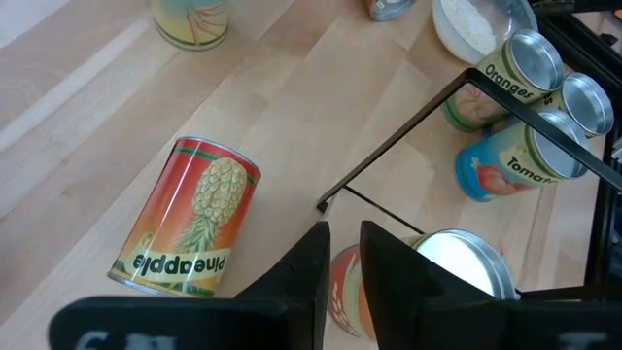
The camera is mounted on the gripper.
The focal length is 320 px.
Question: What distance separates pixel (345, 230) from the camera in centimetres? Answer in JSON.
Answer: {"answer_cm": 28.8}

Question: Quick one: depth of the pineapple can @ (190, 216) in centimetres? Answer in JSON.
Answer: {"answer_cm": 19.4}

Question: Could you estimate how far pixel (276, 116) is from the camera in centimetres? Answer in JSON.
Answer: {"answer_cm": 30.4}

